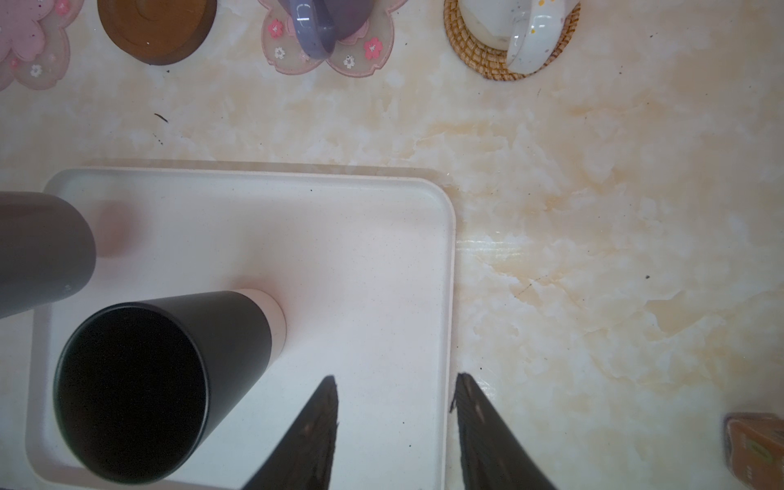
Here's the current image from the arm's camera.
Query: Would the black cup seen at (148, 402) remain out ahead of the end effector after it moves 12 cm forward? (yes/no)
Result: no
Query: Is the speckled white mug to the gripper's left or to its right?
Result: right
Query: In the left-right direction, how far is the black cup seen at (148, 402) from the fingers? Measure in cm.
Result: left 15.8
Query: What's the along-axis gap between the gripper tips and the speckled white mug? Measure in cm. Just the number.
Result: 13.6
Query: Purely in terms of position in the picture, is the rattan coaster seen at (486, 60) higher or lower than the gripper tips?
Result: higher
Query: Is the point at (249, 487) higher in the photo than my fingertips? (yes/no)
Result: no
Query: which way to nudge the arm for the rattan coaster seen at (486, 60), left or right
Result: right
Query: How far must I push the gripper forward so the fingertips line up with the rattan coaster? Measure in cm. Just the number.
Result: 20.0
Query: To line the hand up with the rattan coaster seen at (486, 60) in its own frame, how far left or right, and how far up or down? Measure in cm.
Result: right 7.4 and up 10.8
